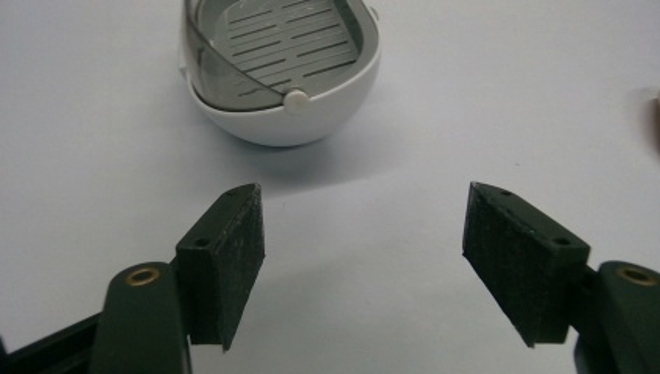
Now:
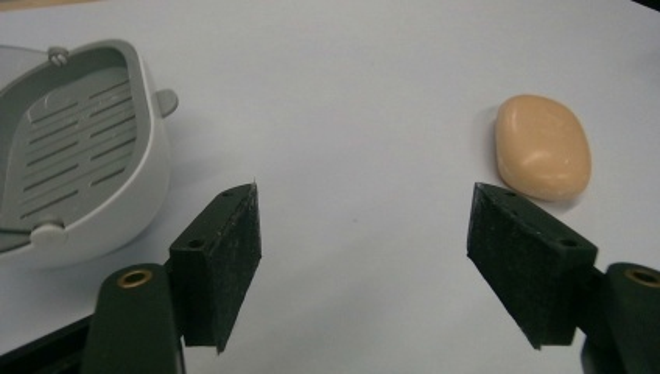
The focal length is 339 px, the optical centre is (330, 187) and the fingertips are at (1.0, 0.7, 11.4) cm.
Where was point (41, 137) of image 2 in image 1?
[241, 35]
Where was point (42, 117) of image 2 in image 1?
[239, 19]
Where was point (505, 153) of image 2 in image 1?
out of view
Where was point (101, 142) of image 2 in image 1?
[306, 43]
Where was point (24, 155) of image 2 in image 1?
[227, 47]
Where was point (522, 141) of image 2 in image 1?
out of view
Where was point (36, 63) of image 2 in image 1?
out of view
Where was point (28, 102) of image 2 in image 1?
[226, 4]
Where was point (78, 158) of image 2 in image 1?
[284, 53]
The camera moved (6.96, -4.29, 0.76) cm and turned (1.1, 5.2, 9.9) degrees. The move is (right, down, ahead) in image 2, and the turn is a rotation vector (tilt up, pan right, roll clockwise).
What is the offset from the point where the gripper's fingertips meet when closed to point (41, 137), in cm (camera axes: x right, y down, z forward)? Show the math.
Match in image 1: (241, 35)
Lens distortion: small
With the camera's turn undone = (241, 35) rotated by (-1.1, -5.2, -9.9) degrees = (183, 59)
Parallax in x = 183 − 41 = 142 px
Pixels from centre = 183 − 330 = -147 px
Depth = (focal length × move right − pixels from centre × move ahead) / parallax = (339 × 6.96 − (-147) × 0.76) / 142 = (2359.44 − (-111.72)) / 142 = 2471.16 / 142 = 17.4 cm
Right of the camera ≈ -15.0 cm
Down from the camera ≈ -2.6 cm
From the fingertips = (right, down, depth) − fingertips = (-15.0, -2.6, 17.4) − (1.0, 0.7, 11.4) = (-16.0, -3.3, 6.0) cm
Is that point where the fingertips would close? no
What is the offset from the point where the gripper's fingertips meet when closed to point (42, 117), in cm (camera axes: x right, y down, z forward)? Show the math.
Match in image 1: (239, 19)
Lens distortion: small
With the camera's turn undone = (239, 19) rotated by (-1.1, -5.2, -9.9) degrees = (178, 43)
Parallax in x = 178 − 42 = 136 px
Pixels from centre = 178 − 330 = -152 px
Depth = (focal length × move right − pixels from centre × move ahead) / parallax = (339 × 6.96 − (-152) × 0.76) / 136 = (2359.44 − (-115.52)) / 136 = 2474.96 / 136 = 18.2 cm
Right of the camera = (x − centre x) × depth / focal length = (42 − 330) × 18.2 / 339 = -15.5 cm
Down from the camera = (y − centre y) × depth / focal length = (117 − 187) × 18.2 / 339 = -3.8 cm
From the fingertips = (right, down, depth) − fingertips = (-15.5, -3.8, 18.2) − (1.0, 0.7, 11.4) = (-16.5, -4.5, 6.8) cm
Is that point where the fingertips would close? no
